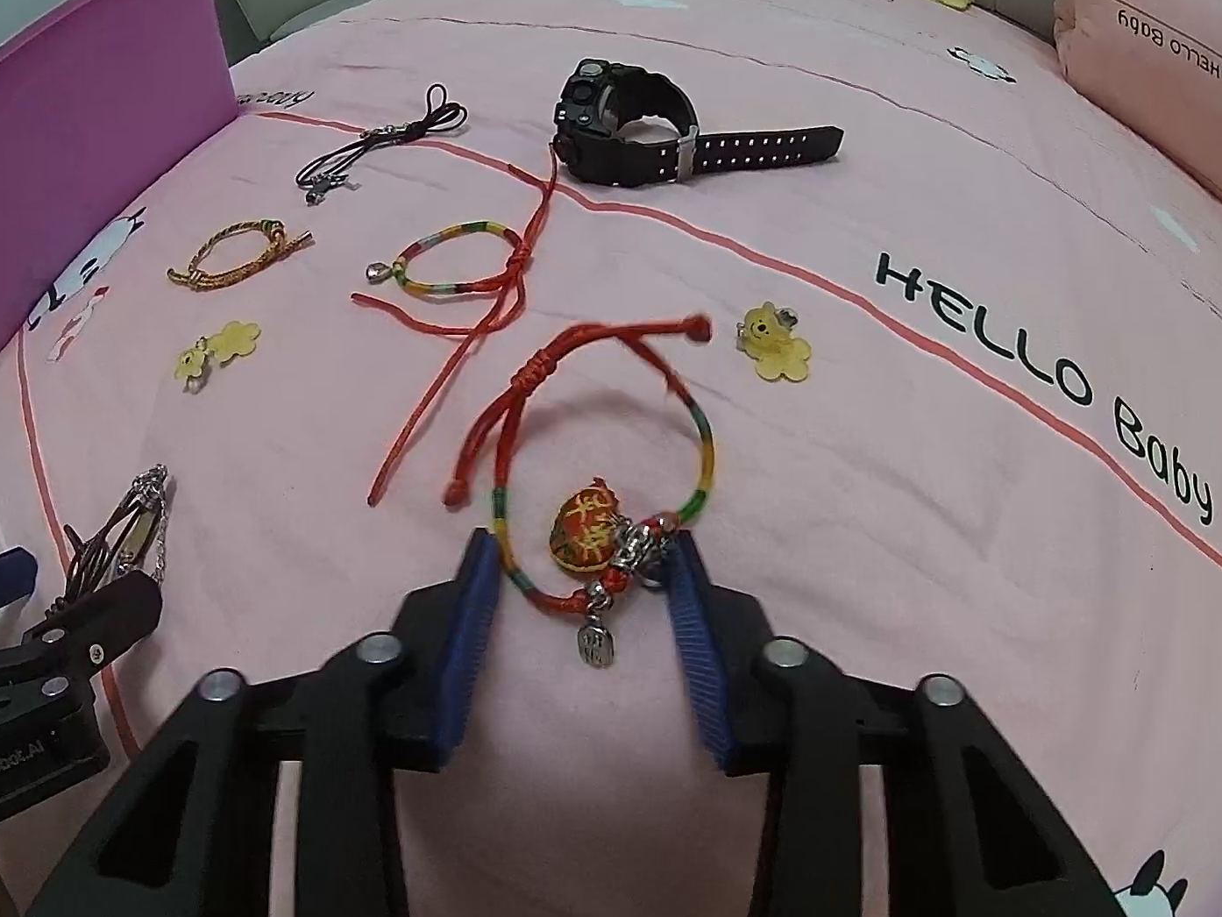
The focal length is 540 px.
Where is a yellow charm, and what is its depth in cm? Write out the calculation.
Location: (764, 332)
Edge pixels: (755, 308), (791, 381)
Span in the image = √((791 - 755)² + (381 - 308)²) = 81 px
True span ≈ 2.3 cm
Distance from the camera = focal length · true span / span in the image = 540 · 2.3 / 81 = 15.3 cm
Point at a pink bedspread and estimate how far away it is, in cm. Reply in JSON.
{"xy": [940, 502], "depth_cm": 11.9}
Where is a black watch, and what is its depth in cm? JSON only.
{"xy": [604, 95], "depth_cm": 20.2}
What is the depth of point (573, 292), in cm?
16.9
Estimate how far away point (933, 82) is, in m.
0.315
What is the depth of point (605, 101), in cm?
20.2
